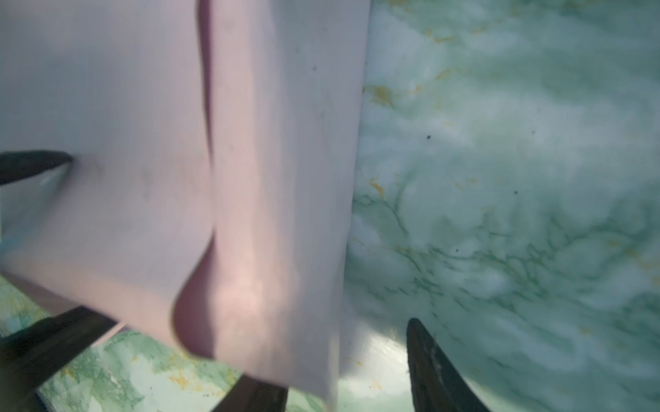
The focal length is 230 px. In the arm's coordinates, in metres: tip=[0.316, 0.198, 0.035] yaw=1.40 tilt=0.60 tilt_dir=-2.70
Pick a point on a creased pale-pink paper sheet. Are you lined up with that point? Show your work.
Creased pale-pink paper sheet: at (186, 206)
Where the gripper would land if it went straight down: (363, 307)
Gap right in the image ≈ -0.014 m
Gap up in the image ≈ 0.048 m
Image right, in the arm's axes = (cos(yaw), sin(yaw)) = (cos(1.40), sin(1.40)) = (0.170, 0.985)
Image up, in the arm's axes = (-sin(yaw), cos(yaw)) = (-0.985, 0.170)
Move = gap right × image right + gap up × image up = -0.014 × (0.170, 0.985) + 0.048 × (-0.985, 0.170) = (-0.050, -0.006) m
Goal = tip + move = (0.316, 0.198) + (-0.050, -0.006) = (0.266, 0.192) m
Distance to move = √((-0.050)² + (-0.006)²) = 0.050 m
Lined up (within 0.02 m)? 0.050 ≥ 0.02, so no
